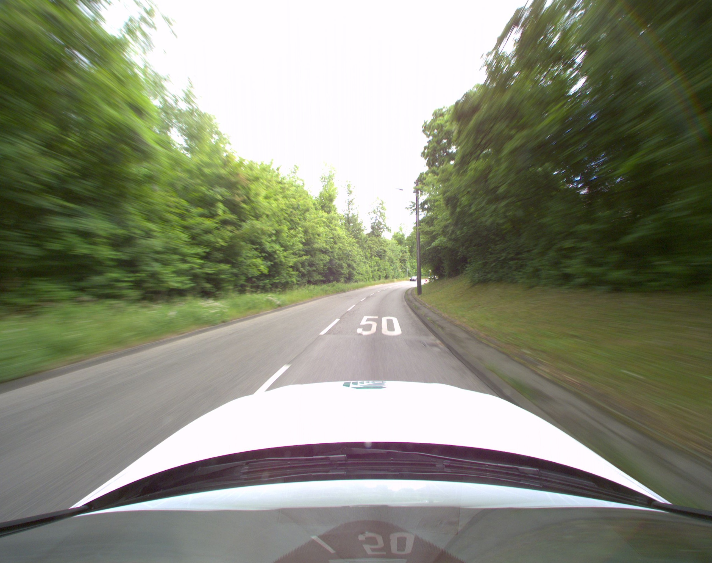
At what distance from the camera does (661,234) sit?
192 inches

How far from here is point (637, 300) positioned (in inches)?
196

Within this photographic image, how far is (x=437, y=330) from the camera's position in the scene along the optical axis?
25.3ft

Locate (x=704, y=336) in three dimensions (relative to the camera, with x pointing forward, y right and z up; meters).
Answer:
(3.42, 4.41, -0.71)

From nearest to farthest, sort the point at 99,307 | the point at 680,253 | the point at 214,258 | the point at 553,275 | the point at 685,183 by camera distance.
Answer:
the point at 685,183 → the point at 680,253 → the point at 99,307 → the point at 553,275 → the point at 214,258

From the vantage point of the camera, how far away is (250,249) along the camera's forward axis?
12476 mm

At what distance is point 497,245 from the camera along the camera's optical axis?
41.2ft

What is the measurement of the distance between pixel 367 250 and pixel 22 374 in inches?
2051

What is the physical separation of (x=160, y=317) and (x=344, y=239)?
28.2 meters

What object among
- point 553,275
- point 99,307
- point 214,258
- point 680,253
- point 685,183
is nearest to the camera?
point 685,183

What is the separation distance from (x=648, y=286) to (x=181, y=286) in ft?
39.6

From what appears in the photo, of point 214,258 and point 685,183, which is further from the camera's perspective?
point 214,258

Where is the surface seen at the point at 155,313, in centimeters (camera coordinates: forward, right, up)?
(668, -515, -83)

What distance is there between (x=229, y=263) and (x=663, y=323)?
1501 centimetres

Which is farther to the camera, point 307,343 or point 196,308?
point 196,308

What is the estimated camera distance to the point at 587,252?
625 cm

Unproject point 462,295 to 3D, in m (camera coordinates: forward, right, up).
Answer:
(14.71, 5.60, -0.82)

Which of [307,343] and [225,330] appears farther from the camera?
[225,330]

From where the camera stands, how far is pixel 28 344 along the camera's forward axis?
4.17 metres

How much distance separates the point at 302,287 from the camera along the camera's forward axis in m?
23.6

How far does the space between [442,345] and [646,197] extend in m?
4.84

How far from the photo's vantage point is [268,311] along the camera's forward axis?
1210 centimetres

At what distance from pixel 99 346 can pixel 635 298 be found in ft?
33.5
